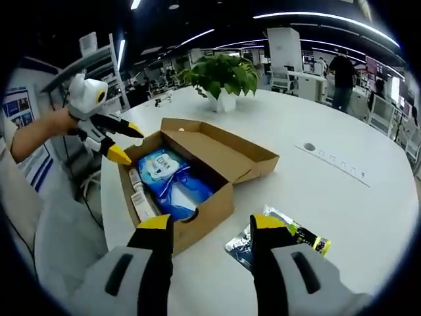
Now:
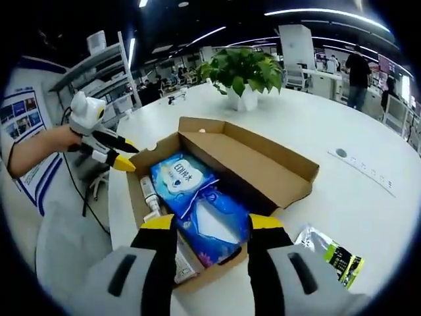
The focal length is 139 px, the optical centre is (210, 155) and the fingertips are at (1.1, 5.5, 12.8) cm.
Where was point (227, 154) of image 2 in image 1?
[198, 147]
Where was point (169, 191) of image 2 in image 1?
[152, 178]
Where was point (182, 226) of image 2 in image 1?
[159, 201]
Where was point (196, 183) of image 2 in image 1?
[173, 170]
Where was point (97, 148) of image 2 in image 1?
[91, 135]
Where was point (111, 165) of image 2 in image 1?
[105, 155]
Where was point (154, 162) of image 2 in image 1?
[141, 157]
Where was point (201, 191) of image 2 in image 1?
[175, 175]
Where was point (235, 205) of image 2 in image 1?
[200, 185]
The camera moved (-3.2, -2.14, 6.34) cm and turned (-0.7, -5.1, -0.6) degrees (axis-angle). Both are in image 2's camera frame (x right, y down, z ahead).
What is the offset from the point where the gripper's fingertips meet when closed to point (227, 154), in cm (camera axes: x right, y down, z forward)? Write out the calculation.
Match in image 1: (198, 147)
Lens distortion: small
Without the rotation = (198, 147) rotated by (0.7, 5.1, 0.6) degrees = (210, 145)
Shift in x = 210 − 227 = -17 px
Pixels from centre = 210 − 210 = 0 px
Depth = (focal length × move right − pixels from centre × move ahead) ÷ shift = (139 × (-3.2) − 0 × 6.34) ÷ (-17) = (-444.8 − 0) ÷ (-17) = -444.8 ÷ (-17) = 26.2 cm
Right of the camera ≈ 3.1 cm
Down from the camera ≈ -0.3 cm
Offset = (right, down, depth) − fingertips = (3.1, -0.3, 26.2) − (1.1, 5.5, 12.8) = (2.0, -5.8, 13.4) cm
Between the fingers? no
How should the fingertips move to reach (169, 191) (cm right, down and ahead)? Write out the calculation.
Match in image 1: (152, 178)
Lens distortion: small
Without the rotation = (152, 178) rotated by (0.7, 5.1, 0.6) degrees = (166, 175)
Shift in y = 175 − 191 = -16 px
Pixels from centre = 175 − 155 = 20 px
Depth = (focal length × move down − pixels from centre × move ahead) ÷ shift = (139 × (-2.14) − 20 × 6.34) ÷ (-16) = (-297.46 − 126.8) ÷ (-16) = -424.26 ÷ (-16) = 26.5 cm
Right of the camera ≈ -8.4 cm
Down from the camera ≈ 7.2 cm
Offset = (right, down, depth) − fingertips = (-8.4, 7.2, 26.5) − (1.1, 5.5, 12.8) = (-9.5, 1.7, 13.7) cm
Between the fingers? no
